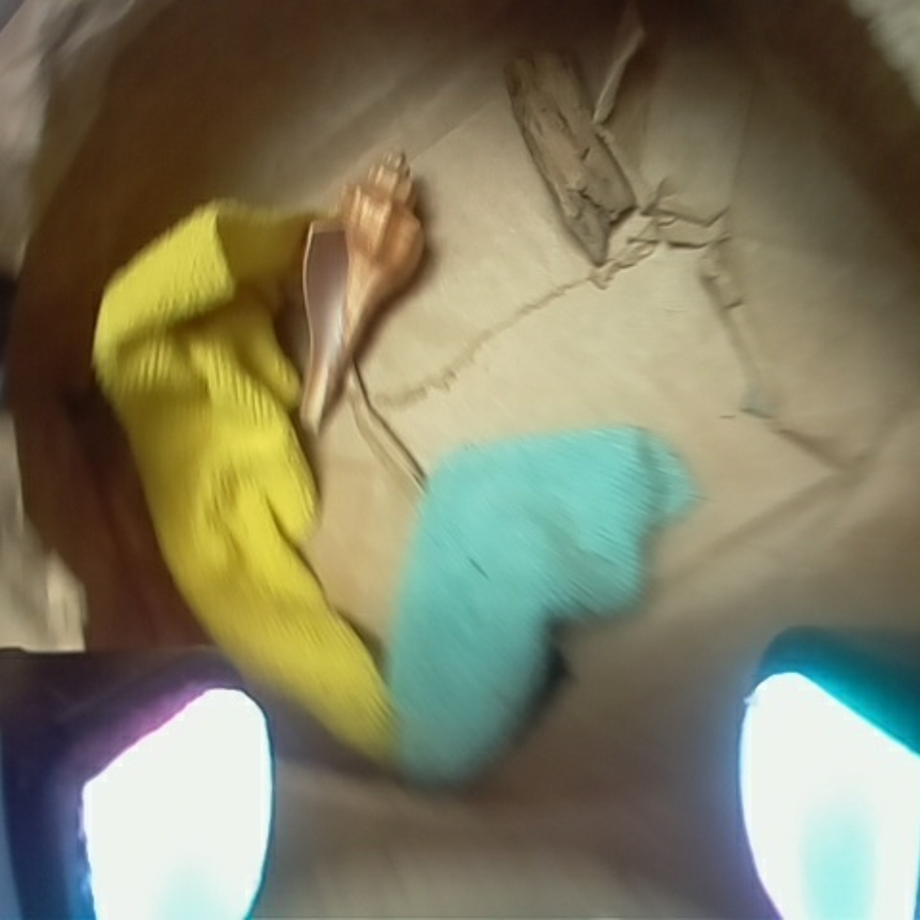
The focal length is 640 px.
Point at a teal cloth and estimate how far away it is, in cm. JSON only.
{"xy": [528, 564], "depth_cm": 17.8}
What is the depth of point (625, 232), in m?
0.189
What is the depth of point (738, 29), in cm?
17.7
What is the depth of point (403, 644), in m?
0.191
